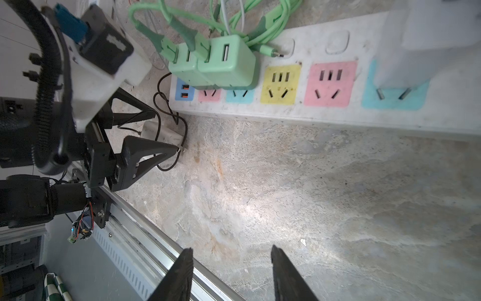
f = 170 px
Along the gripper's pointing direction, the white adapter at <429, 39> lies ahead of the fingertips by 28 mm.
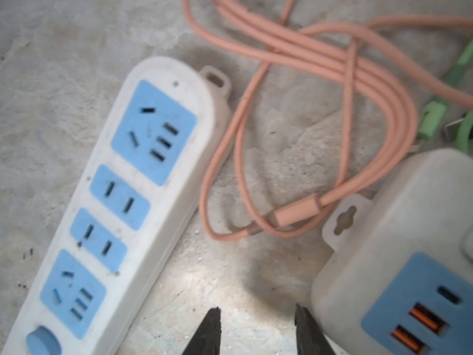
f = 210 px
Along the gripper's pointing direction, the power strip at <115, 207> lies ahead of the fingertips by 28 mm.
